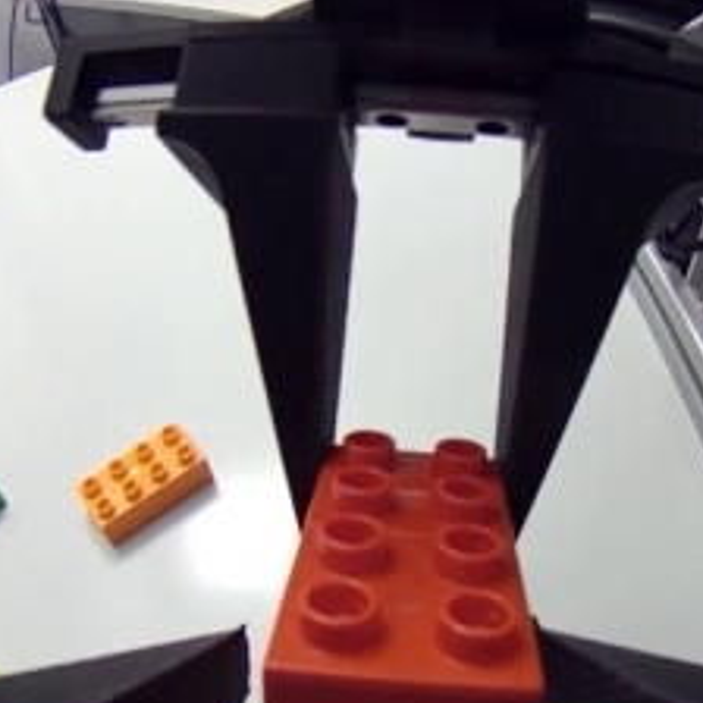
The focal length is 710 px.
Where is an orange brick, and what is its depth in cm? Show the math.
Location: (145, 481)
Edges: (93, 516), (195, 448)
Size in the image = √((195 − 93)² + (516 − 448)²) = 123 px
Actual size ≈ 6.0 cm
Distance from the camera = focal length × actual size ÷ size in the image = 710 × 6.0 ÷ 123 = 34.6 cm
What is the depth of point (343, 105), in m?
0.12
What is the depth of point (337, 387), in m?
0.14
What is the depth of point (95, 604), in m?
0.32
